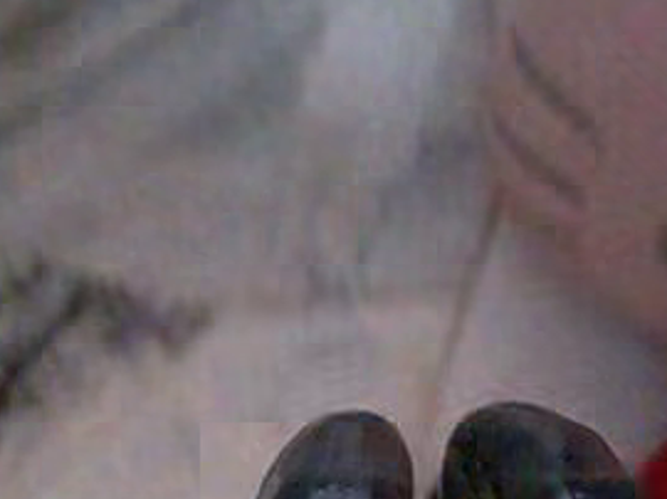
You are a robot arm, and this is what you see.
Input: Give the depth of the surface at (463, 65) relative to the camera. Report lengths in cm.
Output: Looks like 68.5 centimeters.
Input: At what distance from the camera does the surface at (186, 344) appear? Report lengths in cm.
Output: I'd say 65.3 centimeters.
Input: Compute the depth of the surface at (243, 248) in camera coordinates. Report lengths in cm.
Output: The surface at (243, 248) sits about 66.5 centimeters away.
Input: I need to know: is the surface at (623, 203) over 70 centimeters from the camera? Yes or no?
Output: no
